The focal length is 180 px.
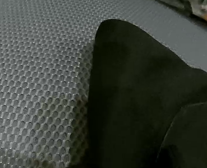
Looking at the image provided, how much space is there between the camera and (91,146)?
0.108m

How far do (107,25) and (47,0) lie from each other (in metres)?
0.103

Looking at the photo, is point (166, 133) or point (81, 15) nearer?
point (166, 133)

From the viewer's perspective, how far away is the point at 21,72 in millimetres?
140

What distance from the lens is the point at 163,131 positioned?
0.386 feet

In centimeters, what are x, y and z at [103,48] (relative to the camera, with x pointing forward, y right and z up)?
(13.4, 0.0, 2.6)

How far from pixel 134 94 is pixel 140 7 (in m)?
0.174

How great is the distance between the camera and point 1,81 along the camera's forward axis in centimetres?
12.9

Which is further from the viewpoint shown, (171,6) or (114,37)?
(171,6)

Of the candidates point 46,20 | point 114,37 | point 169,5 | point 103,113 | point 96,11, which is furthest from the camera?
point 169,5

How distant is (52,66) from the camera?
15.1cm

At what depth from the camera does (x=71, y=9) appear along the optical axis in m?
0.193

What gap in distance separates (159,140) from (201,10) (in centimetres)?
26.2

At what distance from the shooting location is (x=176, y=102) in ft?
0.424

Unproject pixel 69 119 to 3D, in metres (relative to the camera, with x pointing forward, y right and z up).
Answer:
(0.131, -0.026, -0.026)

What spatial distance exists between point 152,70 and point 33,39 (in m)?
0.111

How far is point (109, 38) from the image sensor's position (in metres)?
0.135

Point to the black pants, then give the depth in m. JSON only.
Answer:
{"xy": [160, 87], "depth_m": 0.128}
